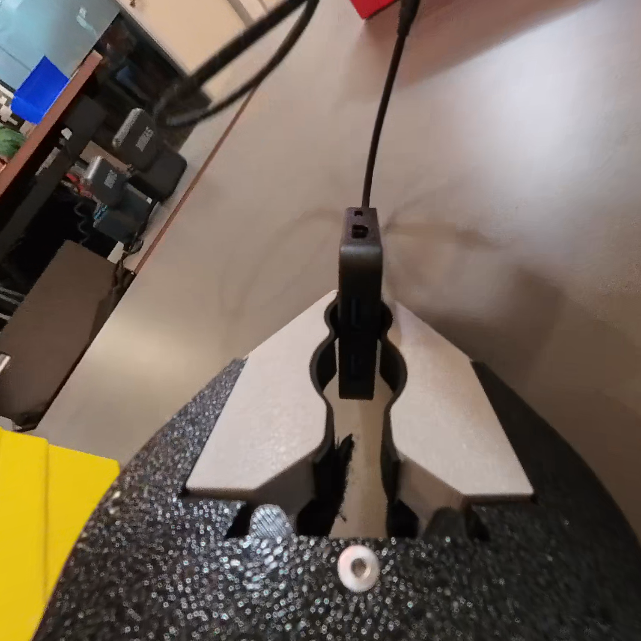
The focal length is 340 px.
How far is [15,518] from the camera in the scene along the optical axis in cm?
19.6

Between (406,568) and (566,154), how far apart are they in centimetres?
19.1

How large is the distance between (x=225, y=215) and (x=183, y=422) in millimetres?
340

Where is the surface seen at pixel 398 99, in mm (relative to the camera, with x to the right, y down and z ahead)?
(65, -174, 272)

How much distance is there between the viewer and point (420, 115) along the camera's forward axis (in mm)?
244

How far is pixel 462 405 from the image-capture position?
0.078 metres

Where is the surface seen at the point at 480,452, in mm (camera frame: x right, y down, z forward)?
(33, 27, 67)

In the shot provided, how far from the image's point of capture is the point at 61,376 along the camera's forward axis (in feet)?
1.758

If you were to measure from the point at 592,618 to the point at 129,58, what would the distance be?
4462 millimetres

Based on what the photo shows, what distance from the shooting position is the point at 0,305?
1.550 metres

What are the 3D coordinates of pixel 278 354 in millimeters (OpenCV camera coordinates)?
(-11, 10, 99)

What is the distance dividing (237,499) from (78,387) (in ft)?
1.457

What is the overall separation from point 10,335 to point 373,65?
57.0cm

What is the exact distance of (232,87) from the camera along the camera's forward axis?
1.978 ft

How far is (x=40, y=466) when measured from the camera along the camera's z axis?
9.35 inches

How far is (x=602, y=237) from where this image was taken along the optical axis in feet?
0.423

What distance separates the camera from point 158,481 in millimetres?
68
